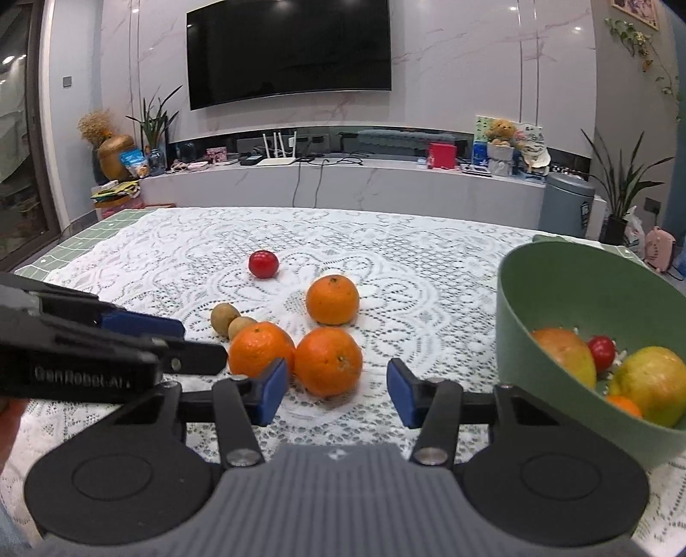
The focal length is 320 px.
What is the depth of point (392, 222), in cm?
48.4
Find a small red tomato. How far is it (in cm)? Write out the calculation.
Pixel: (263, 264)
Endpoints: (248, 264), (278, 264)
Span in pixels = 278 - 248 = 30 px
True span ~ 3.3 cm
Depth = focal length * true span / span in pixels = 320 * 3.3 / 30 = 35.2 cm
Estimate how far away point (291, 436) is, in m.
0.176
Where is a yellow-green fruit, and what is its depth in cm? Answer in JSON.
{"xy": [563, 345], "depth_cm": 14.9}
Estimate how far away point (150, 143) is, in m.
1.745
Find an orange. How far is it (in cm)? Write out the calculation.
Pixel: (327, 356)
Endpoints: (328, 327), (328, 396)
Span in pixels = 396 - 327 = 69 px
True span ~ 4.3 cm
Depth = focal length * true span / span in pixels = 320 * 4.3 / 69 = 19.9 cm
